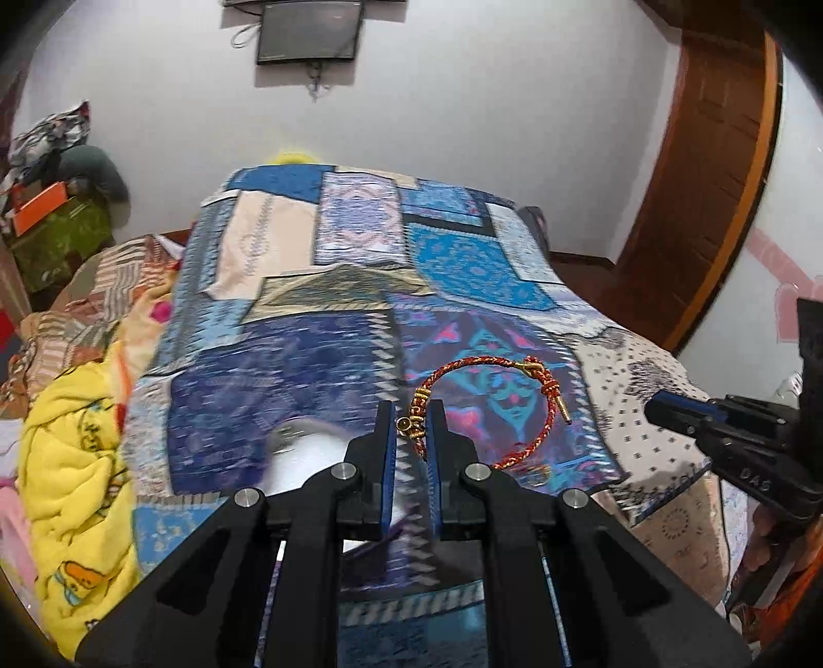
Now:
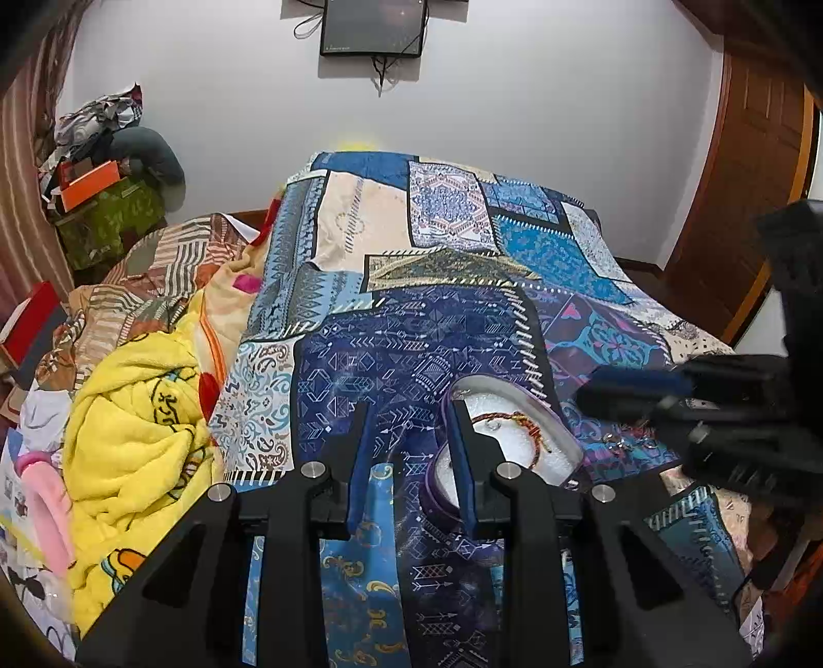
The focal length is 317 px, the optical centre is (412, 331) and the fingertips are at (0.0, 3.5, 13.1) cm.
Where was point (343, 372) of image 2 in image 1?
[201, 410]
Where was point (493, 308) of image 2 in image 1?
[351, 338]
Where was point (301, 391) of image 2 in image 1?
[172, 426]
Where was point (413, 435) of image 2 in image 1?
[249, 472]
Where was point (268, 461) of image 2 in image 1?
[155, 487]
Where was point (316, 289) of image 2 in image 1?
[201, 322]
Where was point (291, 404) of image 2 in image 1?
[167, 437]
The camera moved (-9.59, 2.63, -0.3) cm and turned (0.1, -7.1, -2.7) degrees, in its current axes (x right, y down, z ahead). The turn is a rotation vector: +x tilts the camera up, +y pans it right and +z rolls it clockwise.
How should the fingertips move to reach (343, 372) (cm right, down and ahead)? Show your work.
In image 1: (201, 410)
Lens distortion: too large to triangulate
Depth ~ 23.3 cm
Right of the camera ~ -5.2 cm
Down from the camera ~ 3.1 cm
From the fingertips = (right, down, depth) - fingertips = (-5.2, 3.1, 23.3) - (0.0, 3.5, 13.1) = (-5.2, -0.4, 10.2) cm
Between the fingers? no
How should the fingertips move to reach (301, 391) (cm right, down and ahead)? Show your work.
In image 1: (172, 426)
Lens distortion: too large to triangulate
Depth ~ 22.7 cm
Right of the camera ~ -8.4 cm
Down from the camera ~ 4.6 cm
From the fingertips = (right, down, depth) - fingertips = (-8.4, 4.6, 22.7) - (0.0, 3.5, 13.1) = (-8.4, 1.1, 9.6) cm
Between the fingers? no
